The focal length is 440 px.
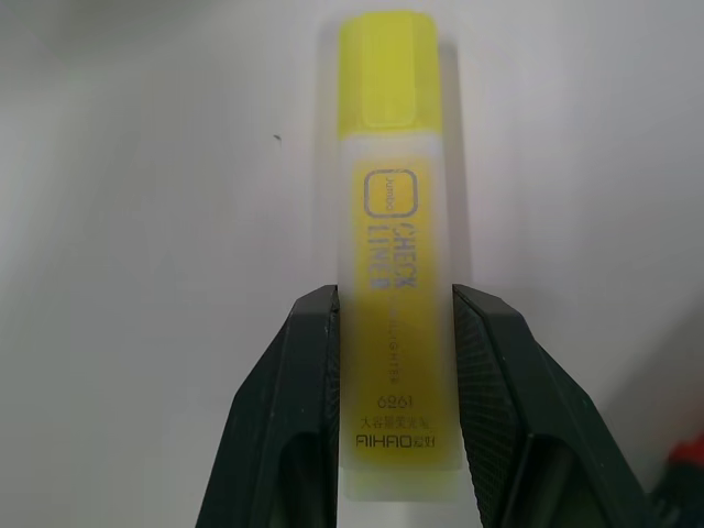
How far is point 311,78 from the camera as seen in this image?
122 mm

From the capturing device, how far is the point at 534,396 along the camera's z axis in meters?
0.06

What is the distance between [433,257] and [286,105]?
6.3 centimetres

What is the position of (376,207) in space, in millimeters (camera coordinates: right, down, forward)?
(6, -12, 92)

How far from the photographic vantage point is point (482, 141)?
0.11 m

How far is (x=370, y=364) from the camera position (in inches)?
3.41

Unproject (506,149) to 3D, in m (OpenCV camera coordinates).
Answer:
(0.041, -0.030, 0.112)

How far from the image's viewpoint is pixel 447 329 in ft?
0.29

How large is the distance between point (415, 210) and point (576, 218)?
4.5 cm

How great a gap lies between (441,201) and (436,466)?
53 millimetres

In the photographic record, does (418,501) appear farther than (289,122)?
No

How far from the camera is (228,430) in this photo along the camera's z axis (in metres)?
0.06

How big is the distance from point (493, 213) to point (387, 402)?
5.3cm

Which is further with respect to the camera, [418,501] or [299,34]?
[299,34]

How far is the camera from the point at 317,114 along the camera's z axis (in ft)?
0.39

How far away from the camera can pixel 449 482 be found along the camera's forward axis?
8.4cm

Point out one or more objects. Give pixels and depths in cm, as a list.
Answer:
- highlighter [398,242]: 9.0 cm
